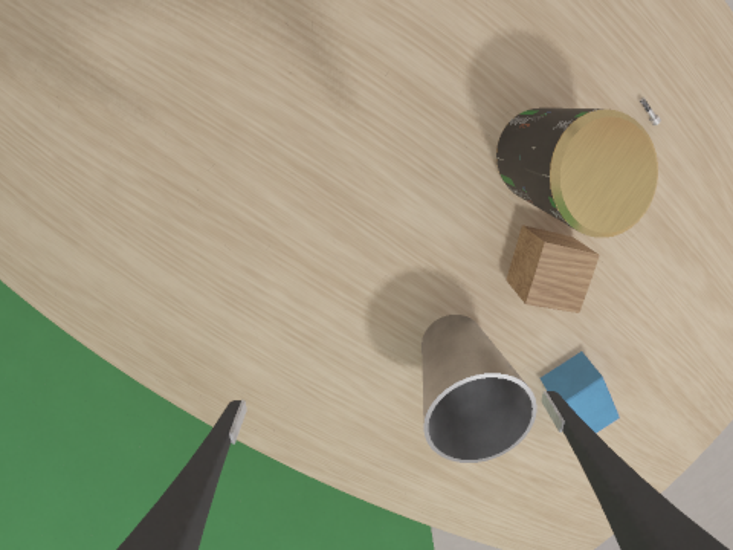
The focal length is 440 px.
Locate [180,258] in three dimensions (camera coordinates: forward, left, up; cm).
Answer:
(34.3, 15.4, 1.3)

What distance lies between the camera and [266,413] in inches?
15.64

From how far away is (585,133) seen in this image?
20.5 centimetres

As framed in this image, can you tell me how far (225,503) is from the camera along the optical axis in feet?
2.132

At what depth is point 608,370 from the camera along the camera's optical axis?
0.387 m

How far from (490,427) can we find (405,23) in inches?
11.89

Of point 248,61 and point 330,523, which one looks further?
point 330,523

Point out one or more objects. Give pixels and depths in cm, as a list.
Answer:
- cup [474,405]: 33.0 cm
- bolt [649,112]: 29.3 cm
- block [552,269]: 29.7 cm
- can [581,167]: 21.1 cm

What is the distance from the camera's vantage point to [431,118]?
0.306m

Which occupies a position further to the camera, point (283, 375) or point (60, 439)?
point (60, 439)

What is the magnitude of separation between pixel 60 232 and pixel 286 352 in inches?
9.33

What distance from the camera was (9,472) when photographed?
429 mm

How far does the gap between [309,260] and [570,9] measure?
0.290m

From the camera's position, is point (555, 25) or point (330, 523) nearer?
point (555, 25)

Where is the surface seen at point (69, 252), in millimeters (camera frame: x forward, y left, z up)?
(339, 271, 20)

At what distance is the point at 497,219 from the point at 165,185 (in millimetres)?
264

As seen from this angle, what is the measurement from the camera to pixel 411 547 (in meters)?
0.802

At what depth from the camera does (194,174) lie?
1.046ft
